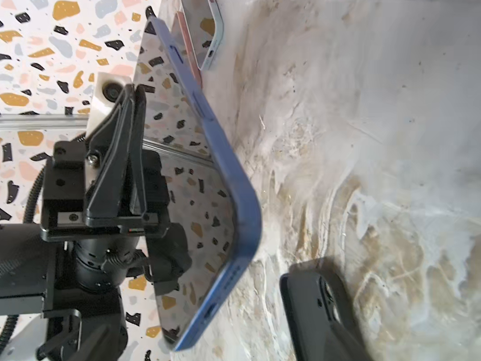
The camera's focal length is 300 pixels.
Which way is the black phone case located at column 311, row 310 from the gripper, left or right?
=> From what I can see, right.
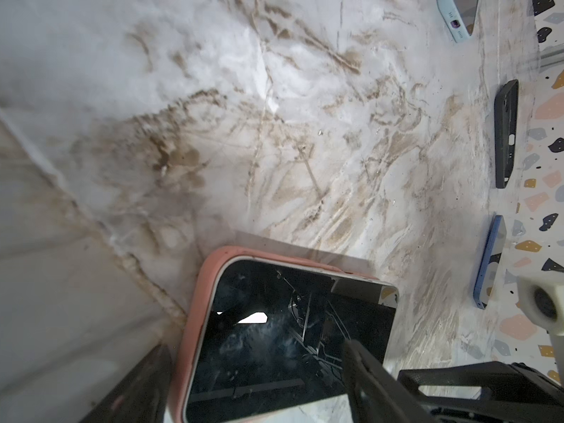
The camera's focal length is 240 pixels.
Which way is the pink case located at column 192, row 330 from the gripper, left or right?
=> From what I can see, left.
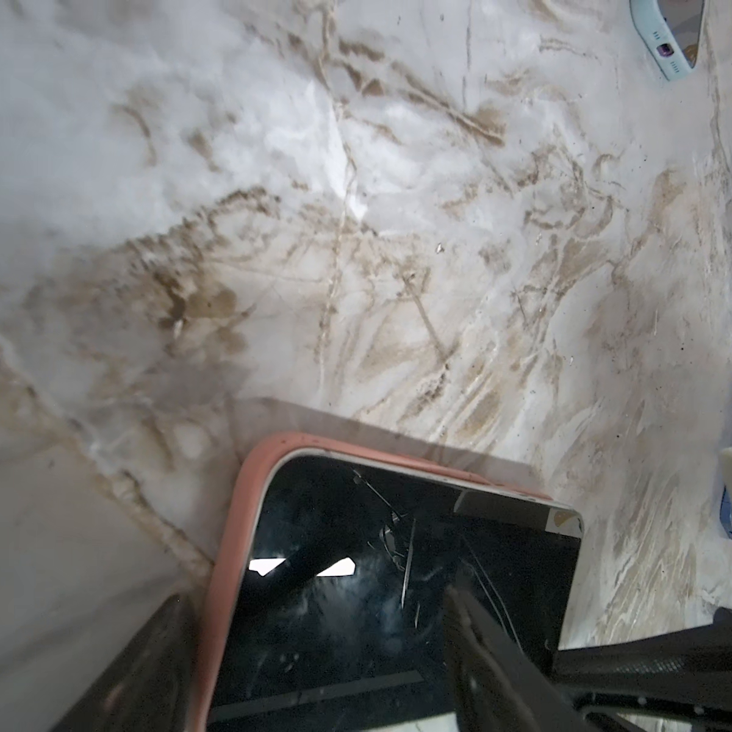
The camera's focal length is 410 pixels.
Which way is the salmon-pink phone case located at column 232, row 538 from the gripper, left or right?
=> From what I can see, left.
